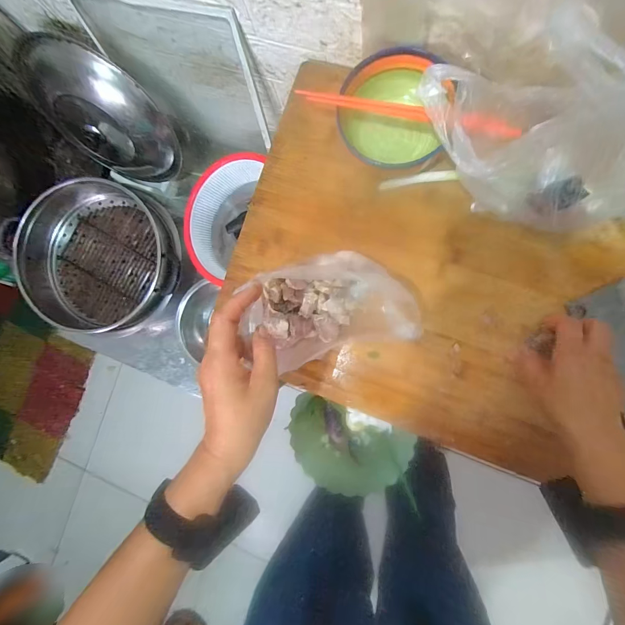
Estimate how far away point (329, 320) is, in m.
0.381
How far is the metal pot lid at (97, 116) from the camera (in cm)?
71.3
